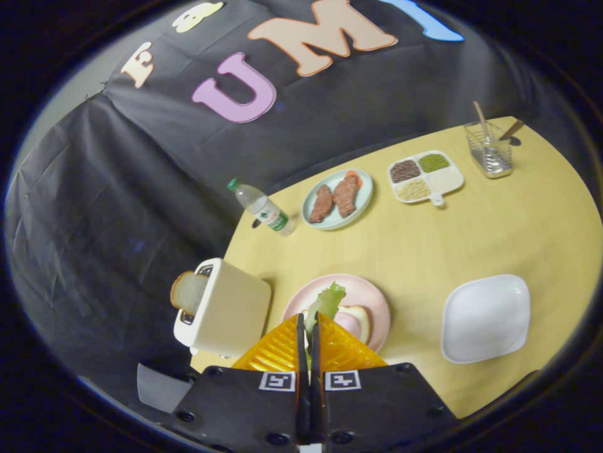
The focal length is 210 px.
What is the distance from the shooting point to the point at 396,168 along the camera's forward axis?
47.1 centimetres

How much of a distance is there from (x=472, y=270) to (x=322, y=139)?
687mm

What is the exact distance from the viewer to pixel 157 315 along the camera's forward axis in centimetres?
67.3

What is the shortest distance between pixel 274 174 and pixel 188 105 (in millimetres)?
561

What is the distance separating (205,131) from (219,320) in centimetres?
83.9

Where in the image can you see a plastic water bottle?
(263, 209)

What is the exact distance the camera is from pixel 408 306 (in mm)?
269

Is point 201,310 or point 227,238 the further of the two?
point 227,238

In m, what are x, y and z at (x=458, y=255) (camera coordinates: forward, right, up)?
(0.265, 0.258, -0.053)

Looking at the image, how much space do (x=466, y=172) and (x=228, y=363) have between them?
0.796m

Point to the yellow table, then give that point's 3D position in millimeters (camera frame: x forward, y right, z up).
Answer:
[470,239], at (265, 288, -22)

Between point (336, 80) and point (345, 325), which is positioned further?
point (336, 80)

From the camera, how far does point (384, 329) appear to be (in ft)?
0.812

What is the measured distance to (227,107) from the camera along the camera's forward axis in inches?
25.34

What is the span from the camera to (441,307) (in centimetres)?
23.2

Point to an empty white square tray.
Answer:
[487,318]

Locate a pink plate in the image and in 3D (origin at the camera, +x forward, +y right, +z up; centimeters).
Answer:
(372,296), at (30.2, 11.5, -13.0)

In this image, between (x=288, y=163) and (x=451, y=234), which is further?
(x=288, y=163)

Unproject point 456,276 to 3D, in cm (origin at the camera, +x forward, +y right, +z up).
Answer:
(24.7, 24.2, -8.8)

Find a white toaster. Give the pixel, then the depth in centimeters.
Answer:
[226, 309], 34.3 centimeters

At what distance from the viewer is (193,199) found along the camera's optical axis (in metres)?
0.939

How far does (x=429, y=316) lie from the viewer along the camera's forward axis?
9.32 inches
